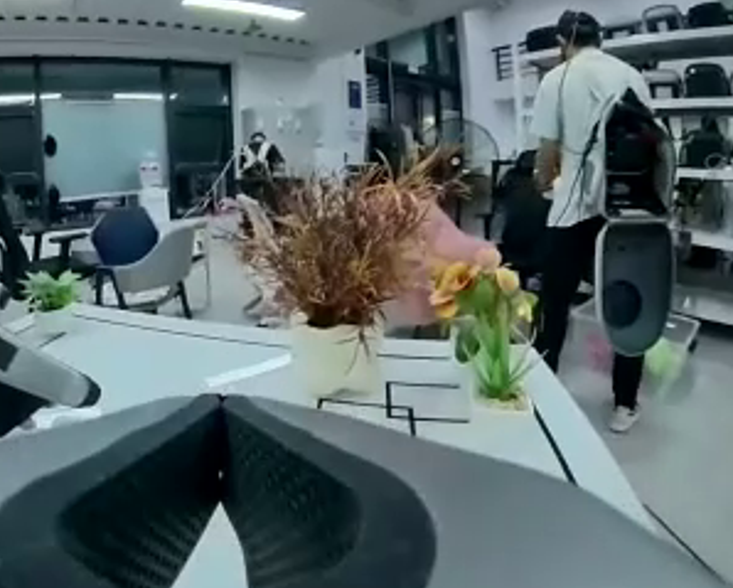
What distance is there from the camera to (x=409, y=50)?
5.213 m

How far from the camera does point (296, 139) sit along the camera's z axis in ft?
14.390

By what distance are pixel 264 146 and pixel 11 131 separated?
9.230 feet

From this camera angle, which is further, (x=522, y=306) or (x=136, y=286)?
(x=136, y=286)

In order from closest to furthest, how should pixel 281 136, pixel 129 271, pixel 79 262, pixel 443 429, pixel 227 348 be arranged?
1. pixel 443 429
2. pixel 227 348
3. pixel 129 271
4. pixel 79 262
5. pixel 281 136

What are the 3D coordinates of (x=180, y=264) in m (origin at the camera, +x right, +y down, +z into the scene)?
(-0.809, -0.112, 1.497)

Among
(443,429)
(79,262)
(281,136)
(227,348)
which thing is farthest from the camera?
(281,136)

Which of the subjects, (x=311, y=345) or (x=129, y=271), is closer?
(x=311, y=345)

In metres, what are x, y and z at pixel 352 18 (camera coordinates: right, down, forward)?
(0.055, -3.063, 3.577)

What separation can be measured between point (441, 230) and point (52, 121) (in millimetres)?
3997

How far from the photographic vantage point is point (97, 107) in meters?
2.978

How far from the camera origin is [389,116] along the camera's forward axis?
17.387 ft

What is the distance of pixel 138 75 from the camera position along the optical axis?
3.191m

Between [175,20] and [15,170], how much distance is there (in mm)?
2519

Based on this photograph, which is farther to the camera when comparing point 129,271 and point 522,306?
point 129,271

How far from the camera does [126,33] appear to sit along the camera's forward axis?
2747 mm

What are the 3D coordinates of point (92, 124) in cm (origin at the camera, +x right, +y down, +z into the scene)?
(-294.4, -184.3, 300.7)

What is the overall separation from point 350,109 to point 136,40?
3.062 m

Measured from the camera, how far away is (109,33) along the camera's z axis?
103.04 inches

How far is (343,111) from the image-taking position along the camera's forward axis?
192.33 inches

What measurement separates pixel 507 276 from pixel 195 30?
4.647 meters

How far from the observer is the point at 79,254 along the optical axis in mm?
1879

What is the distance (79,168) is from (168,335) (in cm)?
408.1
